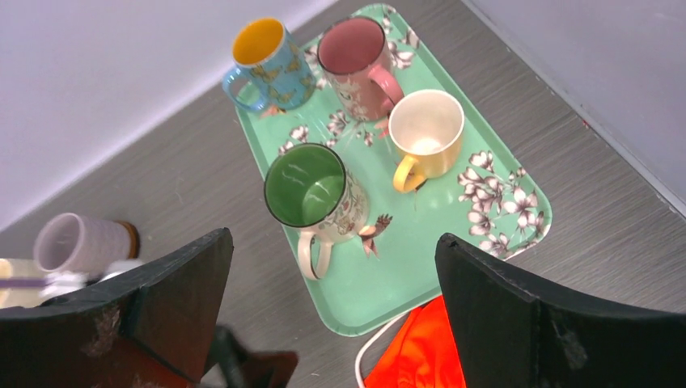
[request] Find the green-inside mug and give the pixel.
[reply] <311, 191>
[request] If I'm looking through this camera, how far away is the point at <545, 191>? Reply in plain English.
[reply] Looks like 419 millimeters.
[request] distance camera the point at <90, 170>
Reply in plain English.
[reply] Approximately 691 millimeters.
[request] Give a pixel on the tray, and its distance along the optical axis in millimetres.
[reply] <380, 282>, 446 millimeters
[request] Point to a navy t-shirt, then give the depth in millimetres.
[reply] The camera can't see the navy t-shirt from here.
